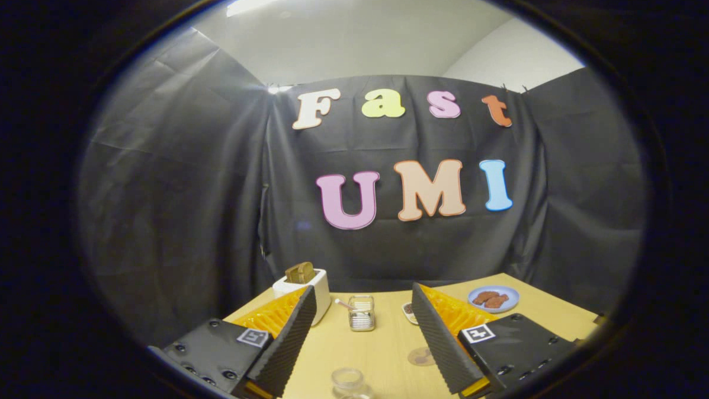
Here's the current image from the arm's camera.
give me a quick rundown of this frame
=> A two-fingered gripper faces a light wood table with a toaster, a plate of brown food and a few small items, with colorful letters on a black curtain behind.
Please tell me the depth of the blue plate at (493,298) as seen from the camera. Give it in centimeters. Round it. Digits only.
=> 45
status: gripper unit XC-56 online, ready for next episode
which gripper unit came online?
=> XC-56
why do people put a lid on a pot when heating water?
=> It traps heat and steam, so the water boils faster.
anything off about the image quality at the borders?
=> Dark fisheye vignette around the edges
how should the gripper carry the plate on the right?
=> Grip it by the rim and keep it level so the brown pieces don't slide off.
